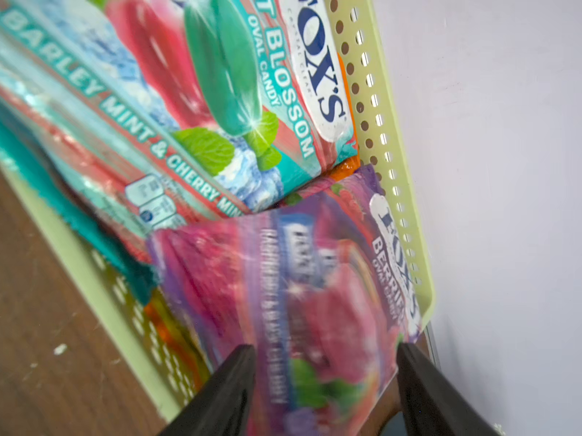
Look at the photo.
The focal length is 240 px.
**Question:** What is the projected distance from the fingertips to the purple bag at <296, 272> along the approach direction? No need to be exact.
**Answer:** 4 cm

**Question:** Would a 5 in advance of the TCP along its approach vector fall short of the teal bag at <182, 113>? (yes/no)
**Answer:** no

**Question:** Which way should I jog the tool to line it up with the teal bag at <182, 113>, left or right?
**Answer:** left

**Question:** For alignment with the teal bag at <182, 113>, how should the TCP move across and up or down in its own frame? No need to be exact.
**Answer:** 6 cm to the left and 8 cm up

